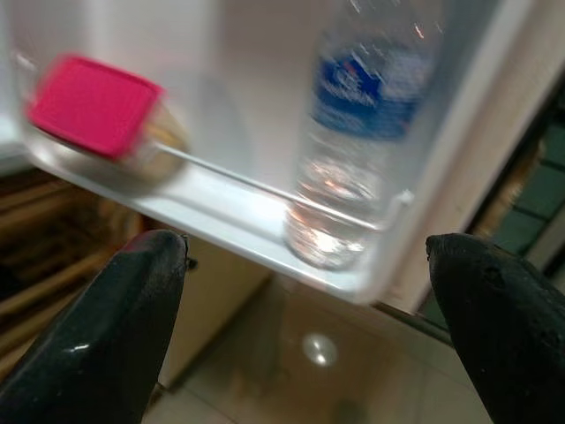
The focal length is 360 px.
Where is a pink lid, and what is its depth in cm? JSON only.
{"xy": [93, 105], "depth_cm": 22.6}
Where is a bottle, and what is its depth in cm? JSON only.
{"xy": [380, 48], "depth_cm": 15.6}
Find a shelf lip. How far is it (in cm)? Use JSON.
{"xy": [244, 223], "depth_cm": 24.4}
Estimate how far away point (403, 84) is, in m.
0.160
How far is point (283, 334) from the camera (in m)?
0.931
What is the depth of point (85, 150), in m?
0.224
